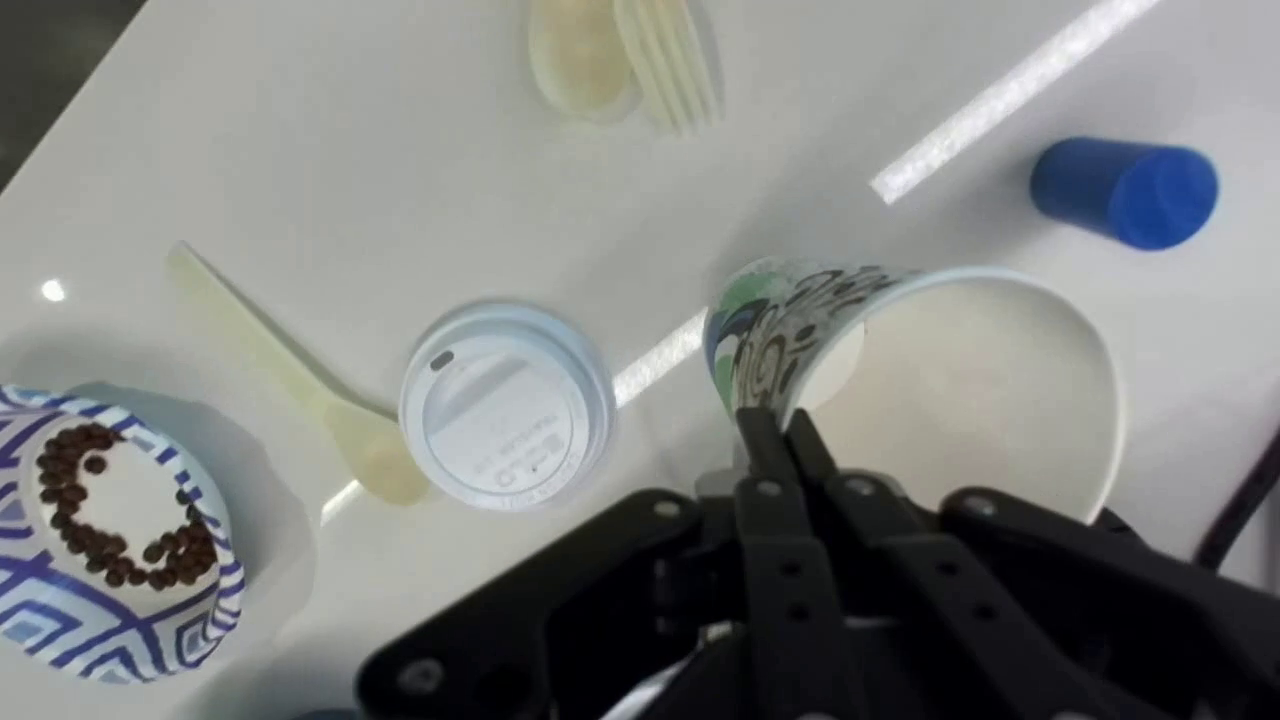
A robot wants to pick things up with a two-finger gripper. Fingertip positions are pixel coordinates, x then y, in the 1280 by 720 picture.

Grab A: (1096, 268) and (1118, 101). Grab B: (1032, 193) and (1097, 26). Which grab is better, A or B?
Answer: A

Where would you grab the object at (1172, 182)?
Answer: [[1079, 264], [1146, 107]]

